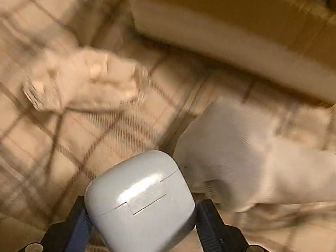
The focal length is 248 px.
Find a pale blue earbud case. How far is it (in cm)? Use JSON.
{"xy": [141, 205], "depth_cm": 10.0}
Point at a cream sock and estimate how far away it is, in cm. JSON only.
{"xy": [82, 83], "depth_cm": 18.5}
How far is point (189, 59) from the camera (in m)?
0.21
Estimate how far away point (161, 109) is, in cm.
19.7
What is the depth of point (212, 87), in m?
0.20
